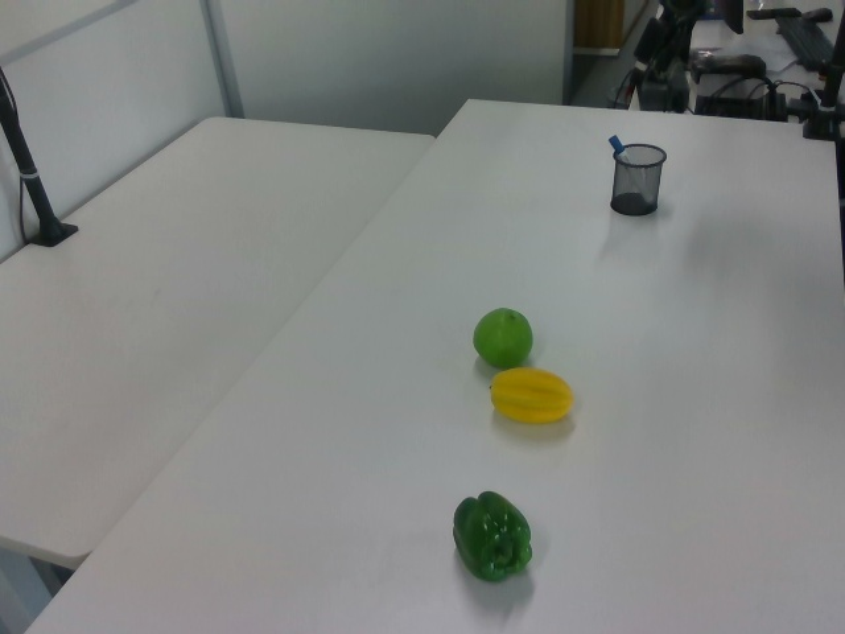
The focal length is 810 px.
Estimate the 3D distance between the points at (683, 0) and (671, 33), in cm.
5.2
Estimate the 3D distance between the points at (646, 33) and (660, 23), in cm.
2.4
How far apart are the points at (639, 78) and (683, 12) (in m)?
0.11
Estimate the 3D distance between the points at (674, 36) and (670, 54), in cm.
8.4
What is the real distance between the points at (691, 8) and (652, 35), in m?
0.06
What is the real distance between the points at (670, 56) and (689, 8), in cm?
12.4
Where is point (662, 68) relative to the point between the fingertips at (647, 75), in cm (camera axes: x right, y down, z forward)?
3.0, -2.0, 2.5
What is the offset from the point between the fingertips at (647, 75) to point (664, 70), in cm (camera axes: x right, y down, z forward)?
3.4, -1.6, 2.5
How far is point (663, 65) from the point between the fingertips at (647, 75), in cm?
4.5
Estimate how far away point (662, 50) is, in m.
1.20
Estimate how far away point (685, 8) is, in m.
1.16
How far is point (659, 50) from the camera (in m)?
1.20
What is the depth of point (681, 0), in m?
1.15
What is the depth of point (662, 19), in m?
1.18
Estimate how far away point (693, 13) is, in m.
1.16
